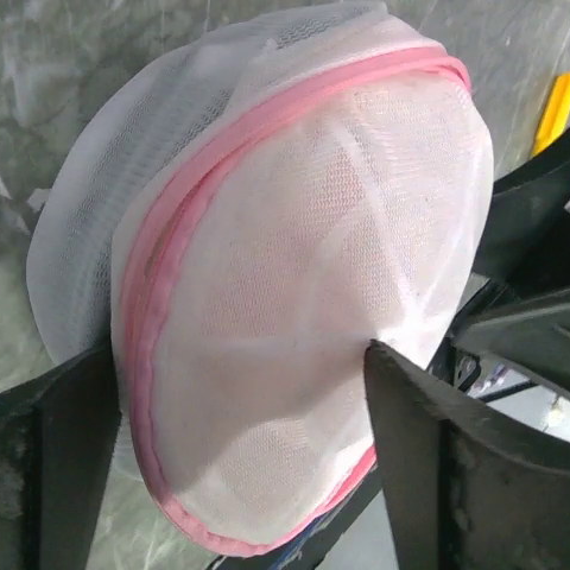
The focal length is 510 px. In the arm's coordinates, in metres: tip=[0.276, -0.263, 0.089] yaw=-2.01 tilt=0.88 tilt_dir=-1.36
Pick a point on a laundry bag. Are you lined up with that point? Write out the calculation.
Laundry bag: at (265, 213)
Where the gripper would land, going straight down: (244, 348)
Error right in the picture ≈ -0.009 m (measured in the arm's xy plane; from this camera angle, the point appears right of the landing spot)
Error up in the picture ≈ 0.045 m
Picture right, in the arm's axes = (cos(yaw), sin(yaw)) = (cos(-2.01), sin(-2.01)) = (-0.425, -0.905)
Picture up, in the arm's axes = (-sin(yaw), cos(yaw)) = (0.905, -0.425)
Move = error right × picture right + error up × picture up = -0.009 × (-0.425, -0.905) + 0.045 × (0.905, -0.425) = (0.045, -0.011) m
Target = tip + move = (0.276, -0.263) + (0.045, -0.011) = (0.321, -0.274) m
Length of the move = √(0.045² + (-0.011)²) = 0.046 m
Lined up (within 0.02 m)? 0.046 ≥ 0.02, so no
